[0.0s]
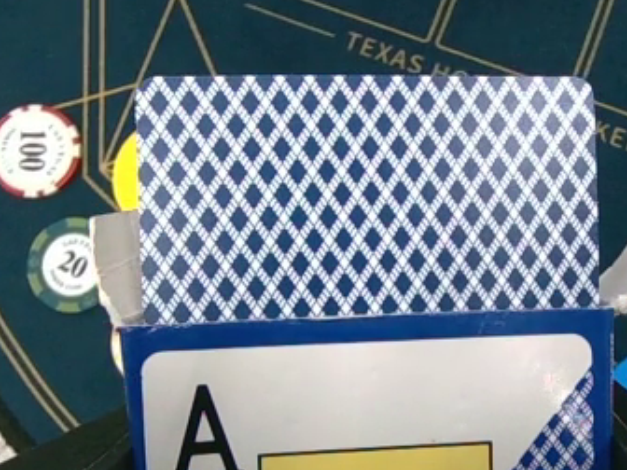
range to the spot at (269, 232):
0.099 m
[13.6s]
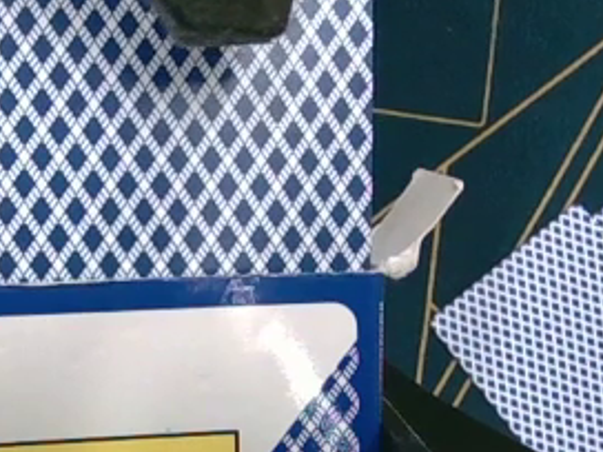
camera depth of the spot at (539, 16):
0.300 m
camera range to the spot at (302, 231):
0.102 m
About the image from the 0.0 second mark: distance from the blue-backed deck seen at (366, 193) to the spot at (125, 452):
0.046 m
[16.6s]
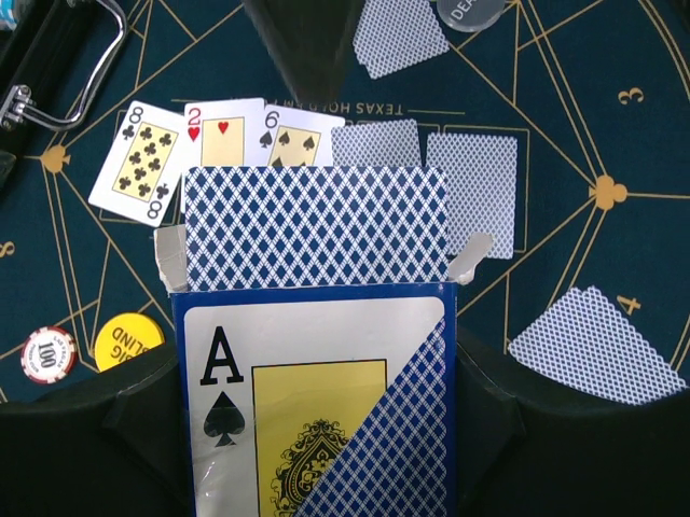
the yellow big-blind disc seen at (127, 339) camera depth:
0.297 m
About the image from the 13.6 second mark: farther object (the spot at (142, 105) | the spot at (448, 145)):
The spot at (448, 145)
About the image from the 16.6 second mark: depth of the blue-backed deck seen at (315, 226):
0.100 m
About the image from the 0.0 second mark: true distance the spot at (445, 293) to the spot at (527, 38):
0.237 m
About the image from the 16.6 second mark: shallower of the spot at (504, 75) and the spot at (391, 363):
The spot at (391, 363)
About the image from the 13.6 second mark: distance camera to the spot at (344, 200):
0.104 m
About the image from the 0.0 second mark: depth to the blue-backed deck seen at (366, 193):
0.099 m
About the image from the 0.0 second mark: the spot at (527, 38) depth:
0.303 m
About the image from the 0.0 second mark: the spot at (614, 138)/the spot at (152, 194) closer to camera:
The spot at (152, 194)
